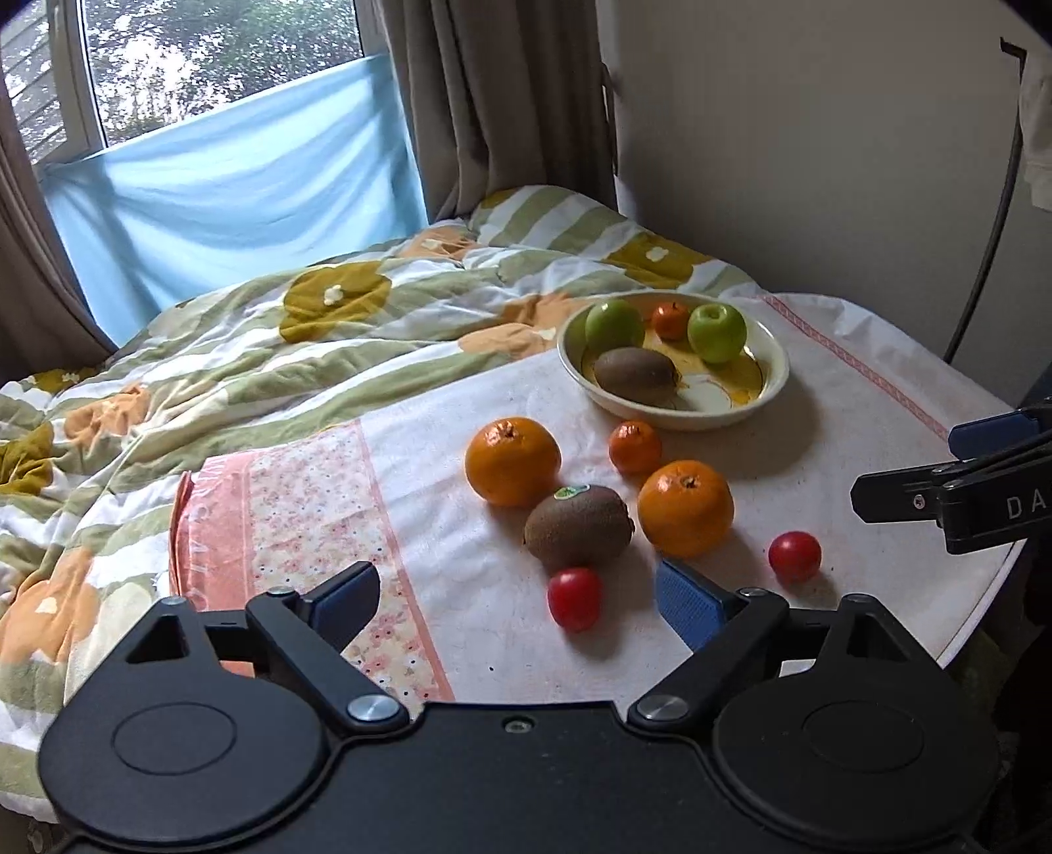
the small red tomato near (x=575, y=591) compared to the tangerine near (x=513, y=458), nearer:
the small red tomato
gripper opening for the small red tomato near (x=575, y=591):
1 inch
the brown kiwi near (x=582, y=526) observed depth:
11 inches
